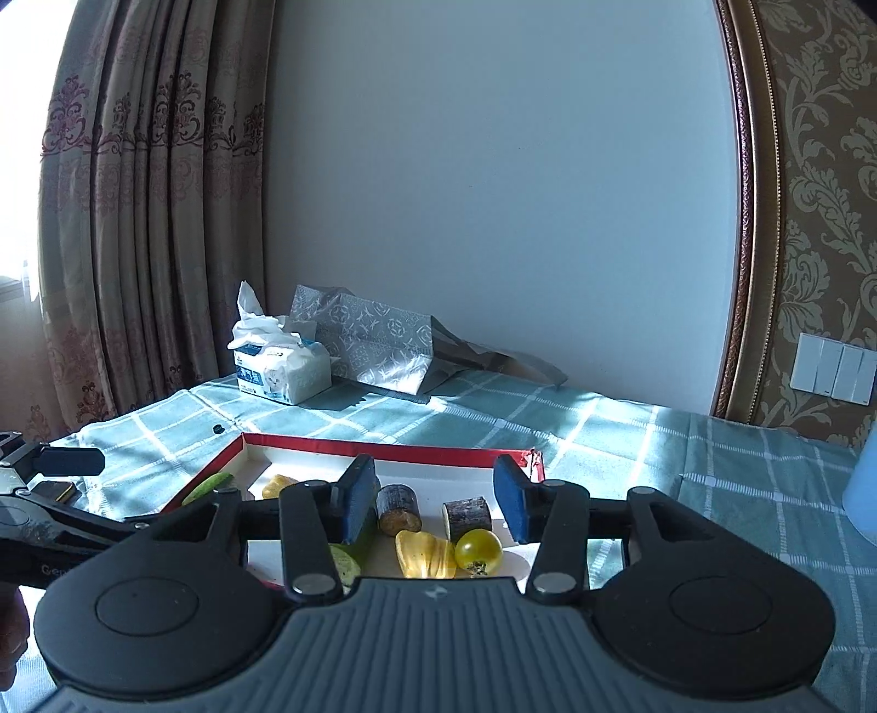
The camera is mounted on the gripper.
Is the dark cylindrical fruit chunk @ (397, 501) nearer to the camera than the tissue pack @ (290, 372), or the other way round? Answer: the dark cylindrical fruit chunk
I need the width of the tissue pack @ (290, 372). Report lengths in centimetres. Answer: approximately 8.4 cm
